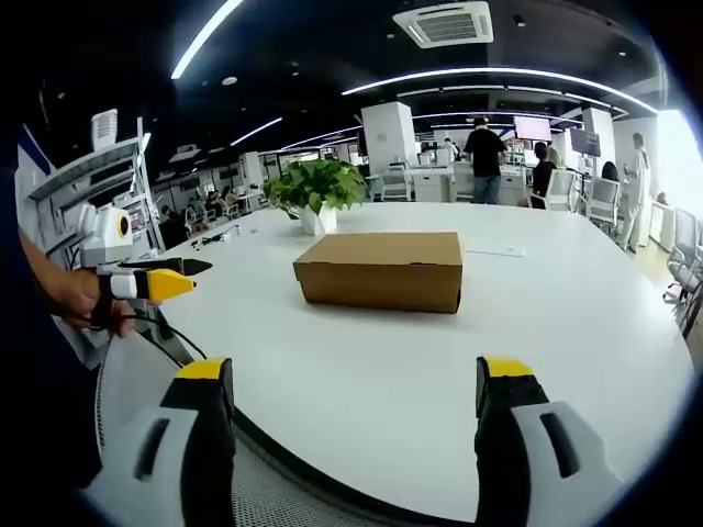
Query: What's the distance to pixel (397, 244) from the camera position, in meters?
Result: 0.428 m
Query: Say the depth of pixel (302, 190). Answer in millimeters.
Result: 772 mm
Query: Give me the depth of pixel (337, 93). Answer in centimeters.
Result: 396.3 cm
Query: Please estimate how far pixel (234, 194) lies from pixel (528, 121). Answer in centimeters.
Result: 671.6 cm
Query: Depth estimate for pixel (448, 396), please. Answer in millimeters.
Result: 216 mm
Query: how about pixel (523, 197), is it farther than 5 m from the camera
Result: no
